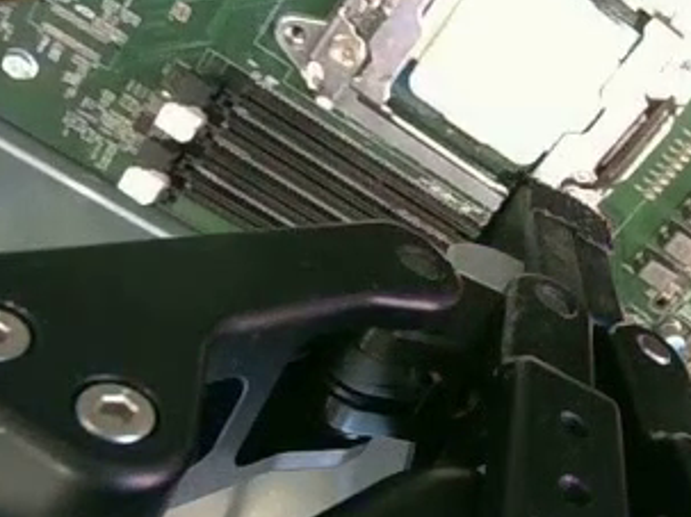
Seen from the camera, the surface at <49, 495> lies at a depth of 7 cm.
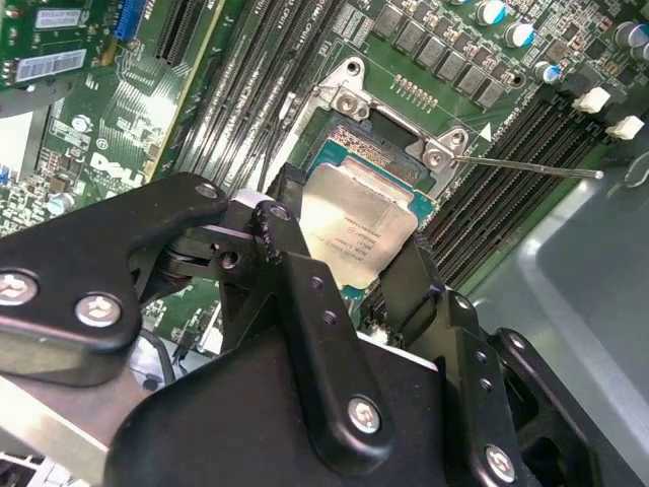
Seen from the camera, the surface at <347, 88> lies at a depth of 17 cm.
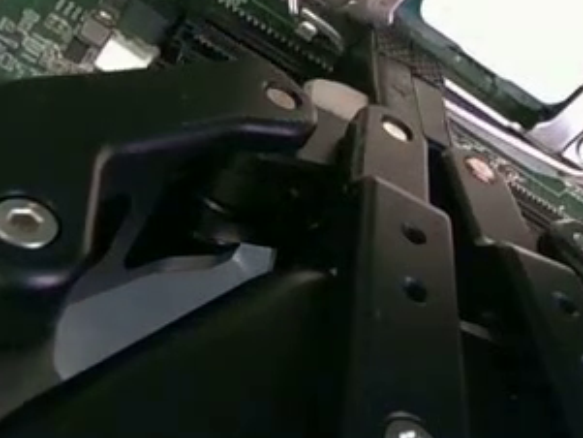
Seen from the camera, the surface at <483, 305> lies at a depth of 10 cm.
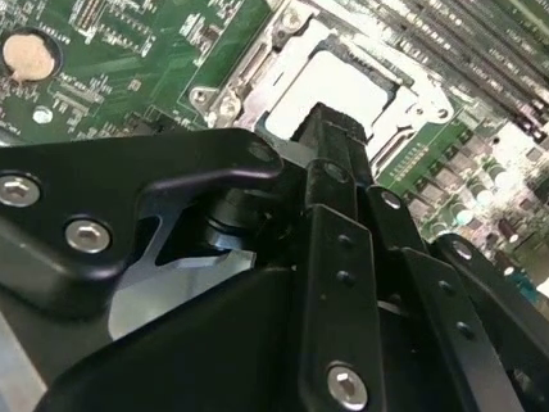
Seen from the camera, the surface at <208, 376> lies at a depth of 7 cm.
